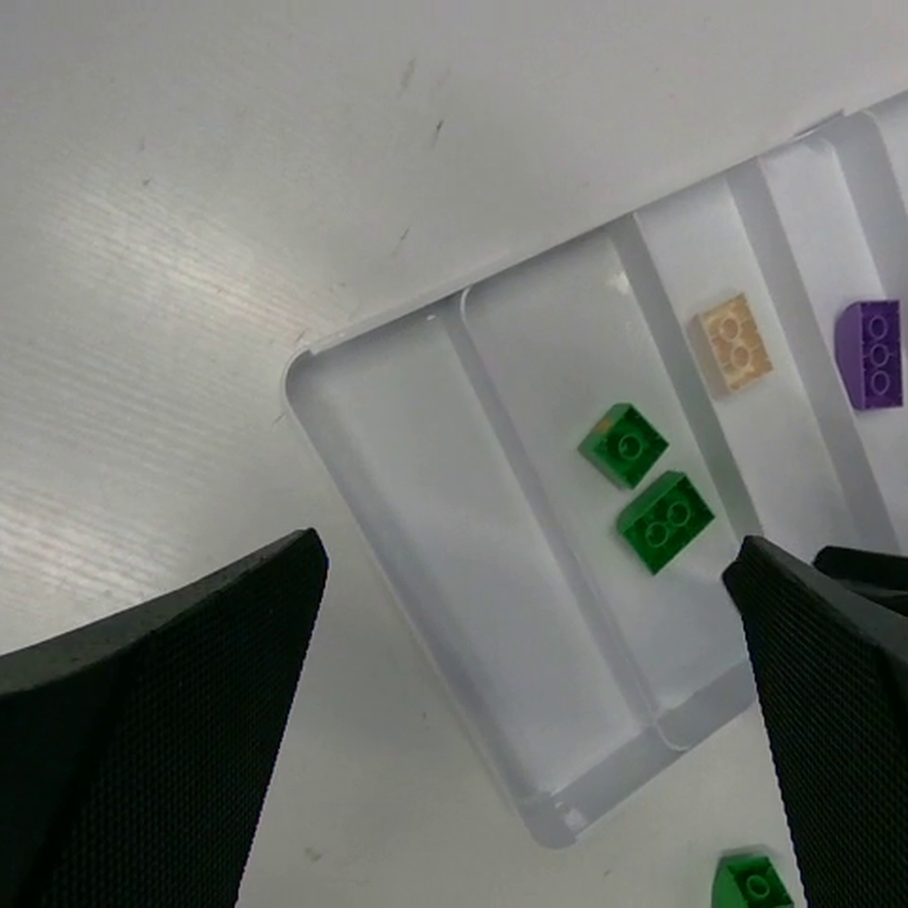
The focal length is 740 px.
(1) Which direction, right or left, gets the purple brick at (873, 352) over to the peach brick at (733, 347)?
Solution: left
(2) gripper goes 100 mm forward, fingertips short of the peach brick at (733, 347)?
Solution: yes
